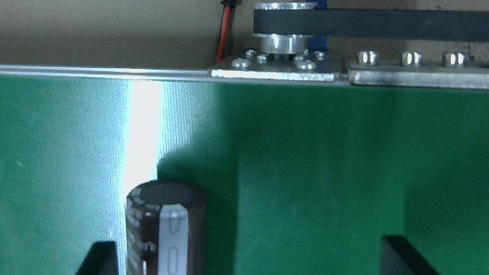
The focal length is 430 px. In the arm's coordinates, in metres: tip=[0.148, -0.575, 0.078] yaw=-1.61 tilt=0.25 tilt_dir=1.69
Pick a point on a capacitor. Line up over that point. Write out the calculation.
Capacitor: pixel (167, 211)
Going straight down, the gripper lands at: (250, 233)
Offset right in the picture ≈ -0.026 m
Offset up in the picture ≈ 0.017 m
Picture right, in the arm's axes = (cos(yaw), sin(yaw)) = (cos(-1.61), sin(-1.61)) = (-0.039, -0.999)
Picture up, in the arm's axes = (-sin(yaw), cos(yaw)) = (0.999, -0.039)
Move = offset right × picture right + offset up × picture up = -0.026 × (-0.039, -0.999) + 0.017 × (0.999, -0.039) = (0.018, 0.025) m
New position = tip + move = (0.148, -0.575) + (0.018, 0.025) = (0.166, -0.550) m
Length of the move = √(0.018² + 0.025²) = 0.031 m
Already lined up (within 0.02 m)? 0.031 ≥ 0.02, so no
